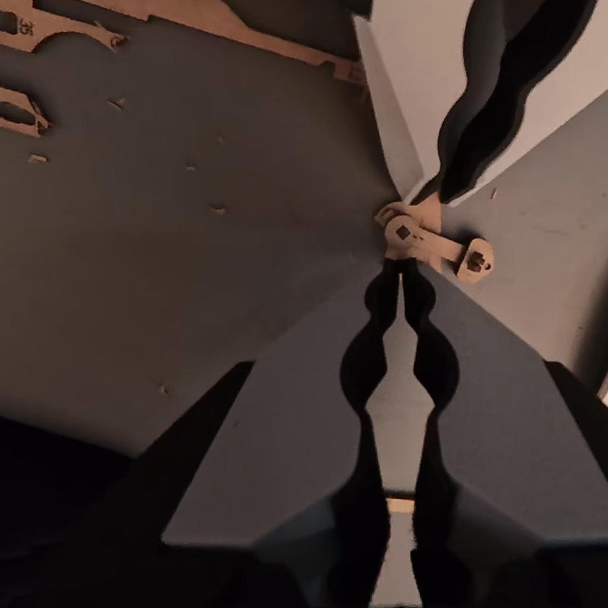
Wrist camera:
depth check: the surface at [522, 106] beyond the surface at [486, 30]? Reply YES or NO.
NO
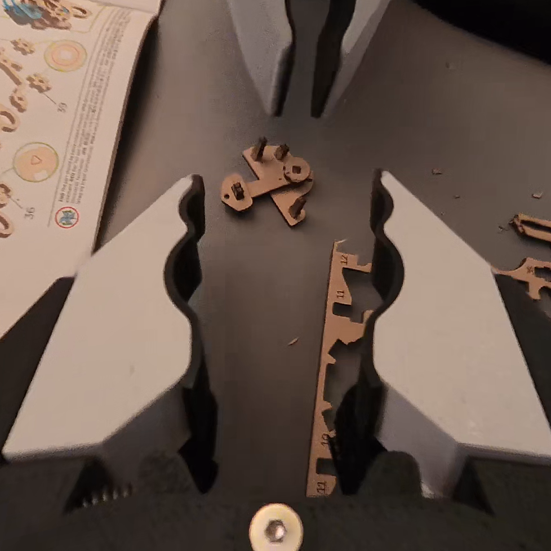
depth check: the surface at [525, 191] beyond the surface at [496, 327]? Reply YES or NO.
YES
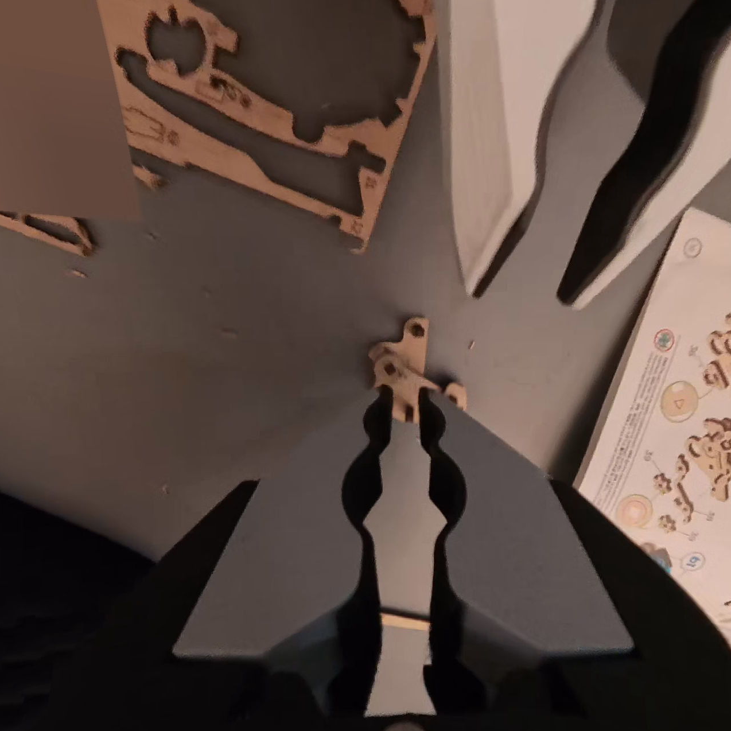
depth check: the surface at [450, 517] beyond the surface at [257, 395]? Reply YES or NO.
NO
